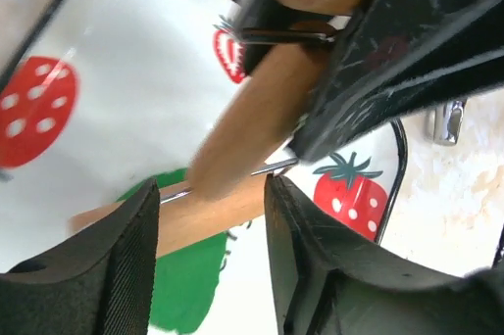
end effector approach offset of the thinner wooden handle @ 195,219: 0.02 meters
the thinner wooden handle @ 195,219 left-right relation to gripper: Left
